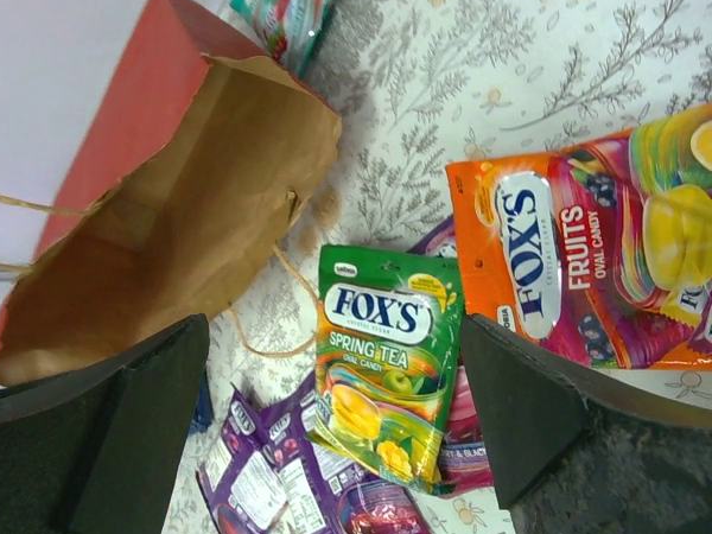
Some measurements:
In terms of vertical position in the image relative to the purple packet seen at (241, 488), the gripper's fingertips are further up.
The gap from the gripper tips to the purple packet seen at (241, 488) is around 414 mm.
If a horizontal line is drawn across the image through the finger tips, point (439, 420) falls below it.
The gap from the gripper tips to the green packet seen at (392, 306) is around 174 mm.
